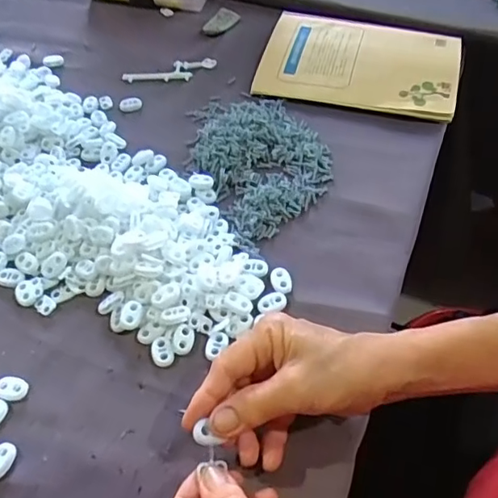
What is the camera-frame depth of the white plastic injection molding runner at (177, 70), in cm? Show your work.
Edges: (121, 77), (214, 67)
True size across the line of sight ≈ 10.4 cm
Apparent size = √((214 - 121)² + (77 - 67)²) = 94 px
Focal length ≈ 530 px
Distance from the camera = focal length · true size / apparent size = 530 · 10.4 / 94 = 58.6 cm
